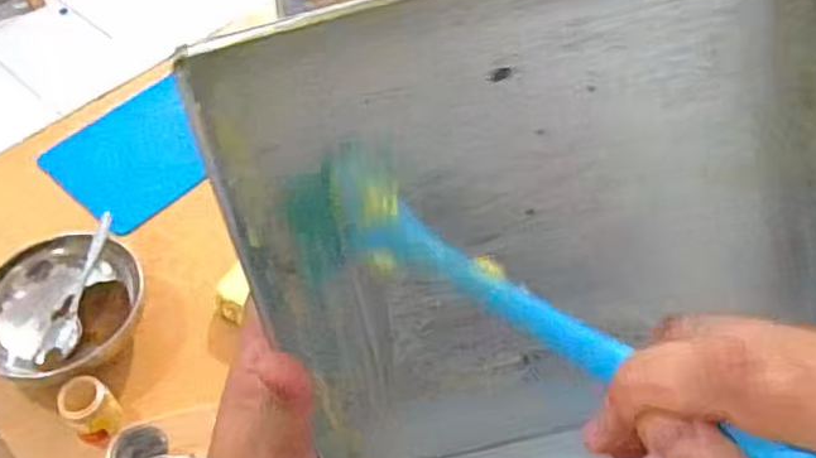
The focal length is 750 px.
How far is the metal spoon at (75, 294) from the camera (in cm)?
80.2
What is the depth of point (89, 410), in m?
0.701
